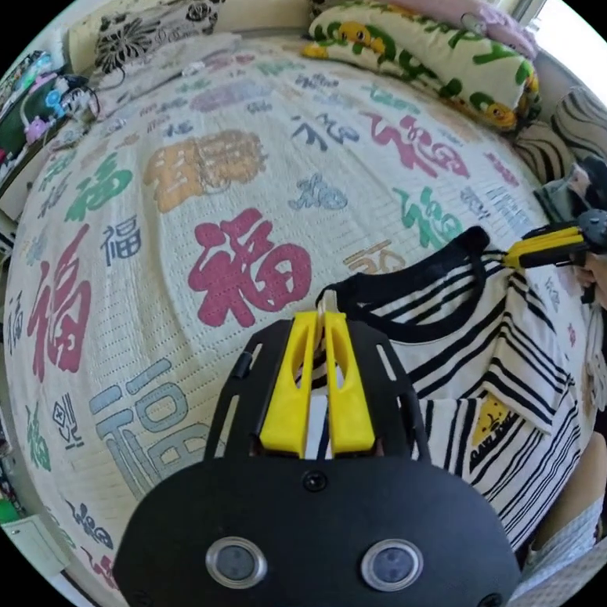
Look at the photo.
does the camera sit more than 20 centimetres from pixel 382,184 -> Yes.
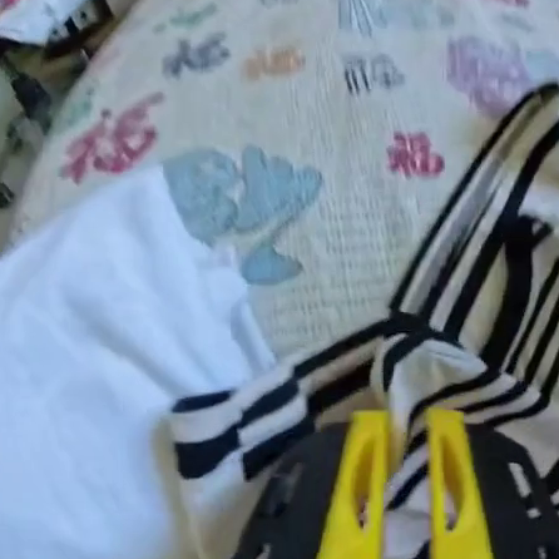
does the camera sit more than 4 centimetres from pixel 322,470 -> Yes.
